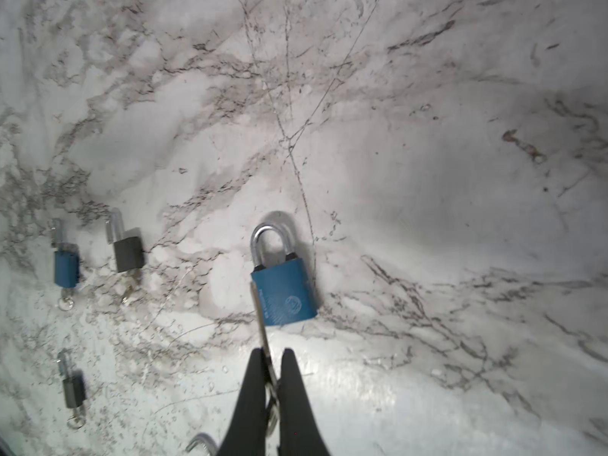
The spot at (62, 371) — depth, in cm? That's 29.7 cm.
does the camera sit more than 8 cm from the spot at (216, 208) yes
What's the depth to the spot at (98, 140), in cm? Roughly 24.7 cm.
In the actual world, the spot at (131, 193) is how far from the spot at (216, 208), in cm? It comes to 10.8 cm.
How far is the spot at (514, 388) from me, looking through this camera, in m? The camera is 0.132 m from the spot at (514, 388).
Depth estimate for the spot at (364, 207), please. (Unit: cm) Its depth is about 15.1 cm.
